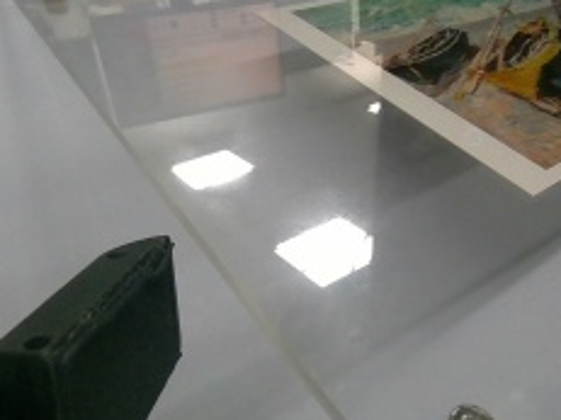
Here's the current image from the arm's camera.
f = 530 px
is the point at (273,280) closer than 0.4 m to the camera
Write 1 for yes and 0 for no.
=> 1
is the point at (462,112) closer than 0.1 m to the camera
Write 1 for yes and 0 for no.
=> 0
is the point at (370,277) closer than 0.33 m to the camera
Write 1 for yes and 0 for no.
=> 1
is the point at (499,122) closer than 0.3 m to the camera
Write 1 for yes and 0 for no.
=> 1
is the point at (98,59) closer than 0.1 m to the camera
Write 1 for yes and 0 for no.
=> 0
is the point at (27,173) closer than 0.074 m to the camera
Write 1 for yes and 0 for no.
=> 0
